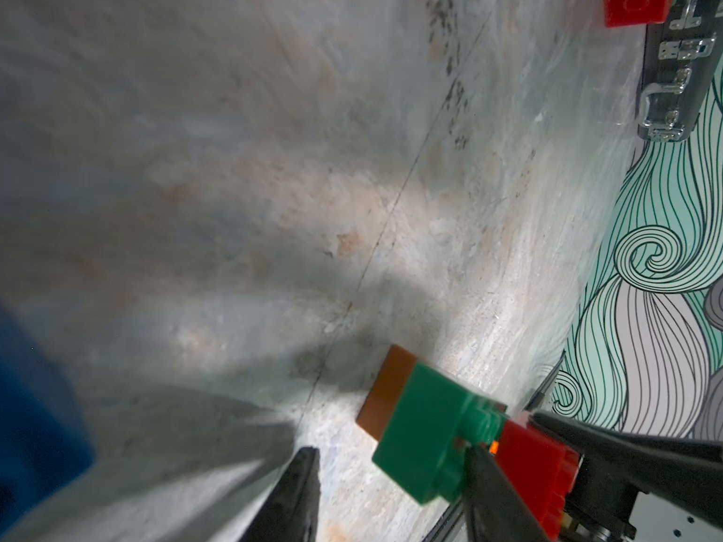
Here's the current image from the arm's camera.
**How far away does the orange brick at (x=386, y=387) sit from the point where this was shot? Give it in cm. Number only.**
11.7

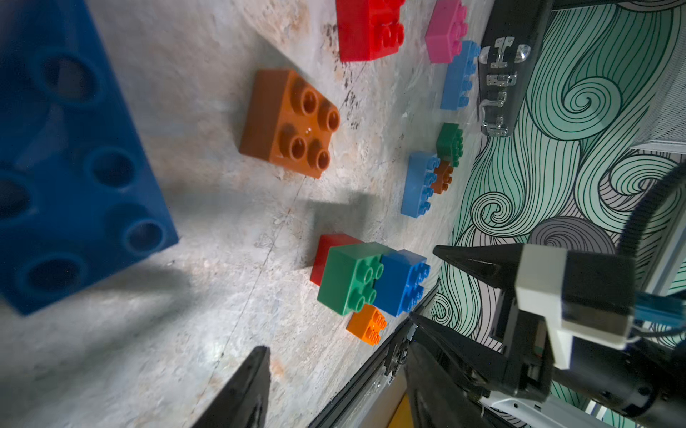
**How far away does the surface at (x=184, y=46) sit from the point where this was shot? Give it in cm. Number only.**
7.5

